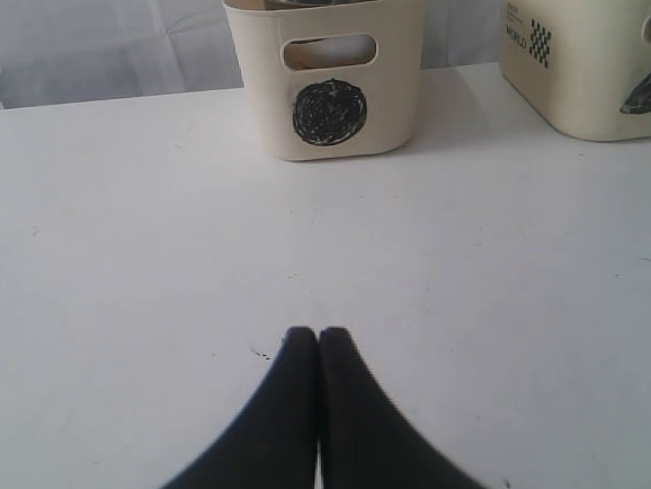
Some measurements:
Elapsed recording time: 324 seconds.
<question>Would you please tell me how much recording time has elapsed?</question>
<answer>The elapsed recording time is 324 seconds.</answer>
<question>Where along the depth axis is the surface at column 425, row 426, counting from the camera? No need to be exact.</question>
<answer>29 cm.</answer>
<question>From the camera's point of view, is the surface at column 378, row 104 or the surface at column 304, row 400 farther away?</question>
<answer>The surface at column 378, row 104.</answer>
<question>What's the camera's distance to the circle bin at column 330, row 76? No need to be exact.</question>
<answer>46 cm.</answer>
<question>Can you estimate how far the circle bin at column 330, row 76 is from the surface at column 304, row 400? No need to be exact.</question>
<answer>41 cm.</answer>
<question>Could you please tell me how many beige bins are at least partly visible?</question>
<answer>Two bins</answer>
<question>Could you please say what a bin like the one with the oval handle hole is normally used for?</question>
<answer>Storing or carrying things</answer>
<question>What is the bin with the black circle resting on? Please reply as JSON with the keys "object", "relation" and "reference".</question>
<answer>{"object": "bin with the black circle", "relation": "on", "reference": "white surface"}</answer>
